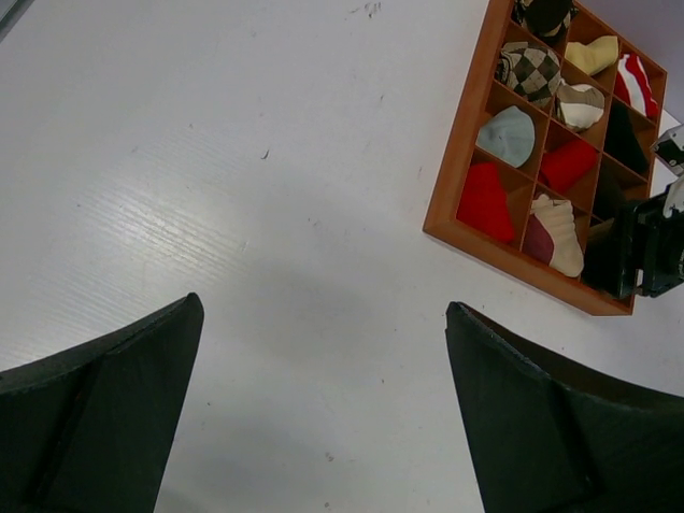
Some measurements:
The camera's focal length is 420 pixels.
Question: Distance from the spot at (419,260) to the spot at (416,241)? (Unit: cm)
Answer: Around 2.1 centimeters.

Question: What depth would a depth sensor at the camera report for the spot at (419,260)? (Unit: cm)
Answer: Estimated at 43.9 centimeters.

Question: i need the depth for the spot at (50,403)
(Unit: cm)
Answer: Somewhere near 7.2 centimeters.

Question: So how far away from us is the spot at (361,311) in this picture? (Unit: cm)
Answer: I'd estimate 40.8 centimeters.

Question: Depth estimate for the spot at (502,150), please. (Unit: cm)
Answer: That's 44.6 centimeters.

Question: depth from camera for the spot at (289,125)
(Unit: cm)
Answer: Close to 40.9 centimeters.

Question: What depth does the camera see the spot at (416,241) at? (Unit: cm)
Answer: Maybe 44.1 centimeters.

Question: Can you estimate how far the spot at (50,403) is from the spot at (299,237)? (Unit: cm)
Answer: Close to 32.8 centimeters.

